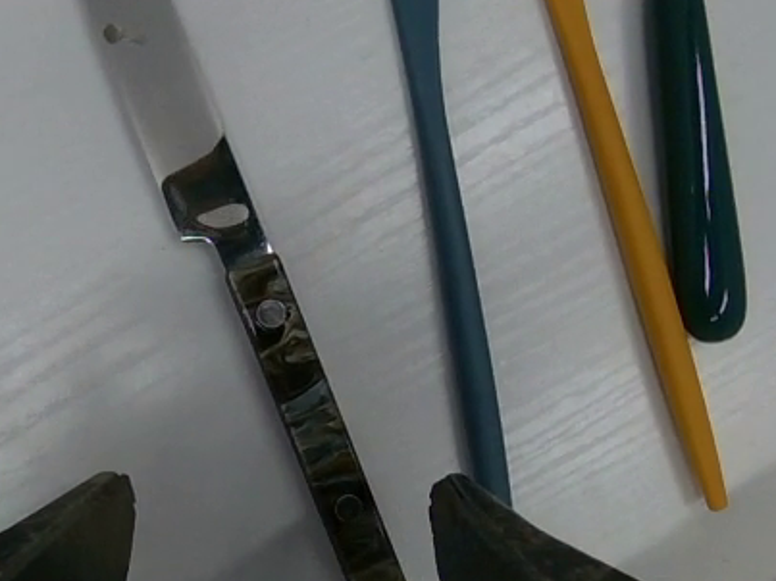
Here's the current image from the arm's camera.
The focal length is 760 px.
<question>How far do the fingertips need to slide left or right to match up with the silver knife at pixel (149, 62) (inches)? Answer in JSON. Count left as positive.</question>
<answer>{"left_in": 1.1}</answer>
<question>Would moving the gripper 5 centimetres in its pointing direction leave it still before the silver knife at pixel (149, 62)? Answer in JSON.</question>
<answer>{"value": true}</answer>
